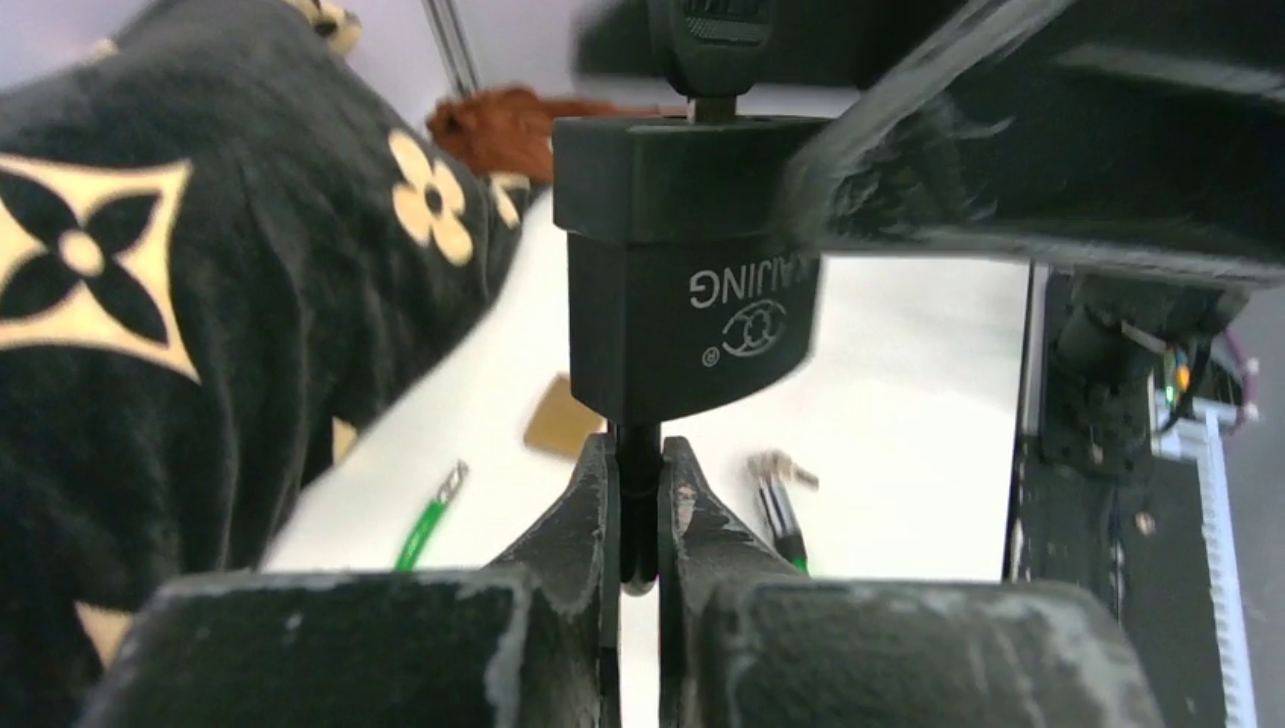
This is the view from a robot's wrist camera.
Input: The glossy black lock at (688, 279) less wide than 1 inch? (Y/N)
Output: N
